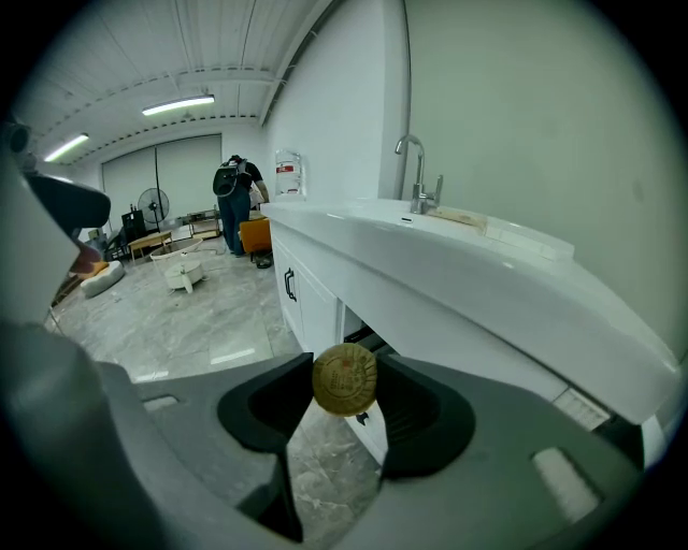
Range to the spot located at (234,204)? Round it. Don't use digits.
one hundred seventy-six centimetres

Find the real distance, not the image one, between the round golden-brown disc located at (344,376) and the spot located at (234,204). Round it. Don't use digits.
two hundred thirty-nine centimetres

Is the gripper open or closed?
The gripper is closed around an object.

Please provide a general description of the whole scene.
The view shows a bright room with a white sink cabinet and a chrome faucet on the right, seen past the gripper in the foreground. In the background, a person wearing a backpack stands near an orange piece of furniture, with a fan and other items farther away. The floor is a glossy, grey marble-like surface, and long lights hang from the pale ceiling.

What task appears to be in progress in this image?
Holding or moving a small round object

